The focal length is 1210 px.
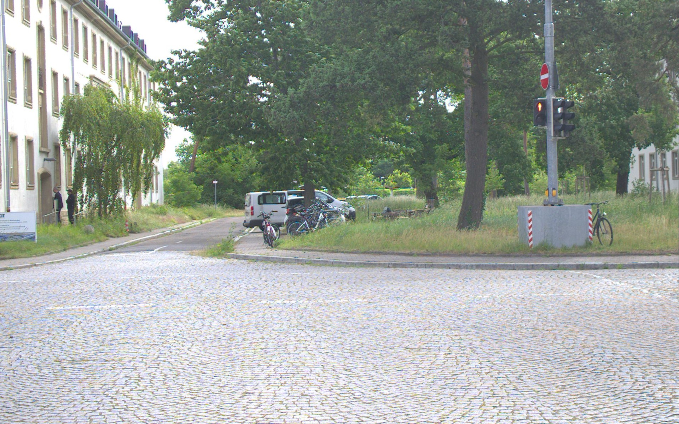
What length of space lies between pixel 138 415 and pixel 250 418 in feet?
2.84

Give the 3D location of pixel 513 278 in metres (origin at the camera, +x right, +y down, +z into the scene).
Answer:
(2.91, 1.17, 20.01)

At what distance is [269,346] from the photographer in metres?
12.2

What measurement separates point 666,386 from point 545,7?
21.7 meters

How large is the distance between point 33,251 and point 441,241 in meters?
13.0

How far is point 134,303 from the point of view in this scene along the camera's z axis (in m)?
17.5

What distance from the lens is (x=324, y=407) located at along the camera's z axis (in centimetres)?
869

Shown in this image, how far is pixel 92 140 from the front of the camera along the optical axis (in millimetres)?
58932

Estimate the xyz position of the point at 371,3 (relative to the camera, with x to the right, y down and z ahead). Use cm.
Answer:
(95, -568, 3390)

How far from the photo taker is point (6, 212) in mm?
45561

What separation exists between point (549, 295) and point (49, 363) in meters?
8.26

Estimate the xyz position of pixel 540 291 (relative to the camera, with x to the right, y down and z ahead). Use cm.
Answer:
(301, 123, 1790)

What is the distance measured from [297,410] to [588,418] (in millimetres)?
1999

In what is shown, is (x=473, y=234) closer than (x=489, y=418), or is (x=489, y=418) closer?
(x=489, y=418)

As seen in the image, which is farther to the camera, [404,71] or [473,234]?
[473,234]

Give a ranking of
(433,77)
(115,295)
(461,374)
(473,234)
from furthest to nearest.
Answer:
(433,77) → (473,234) → (115,295) → (461,374)

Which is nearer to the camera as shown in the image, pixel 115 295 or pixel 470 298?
pixel 470 298

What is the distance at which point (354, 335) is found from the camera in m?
13.0

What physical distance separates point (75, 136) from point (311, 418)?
51270mm

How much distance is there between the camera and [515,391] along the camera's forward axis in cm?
927

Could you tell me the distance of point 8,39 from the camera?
153ft

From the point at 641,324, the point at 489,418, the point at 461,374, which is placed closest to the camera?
the point at 489,418

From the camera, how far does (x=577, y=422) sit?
316 inches
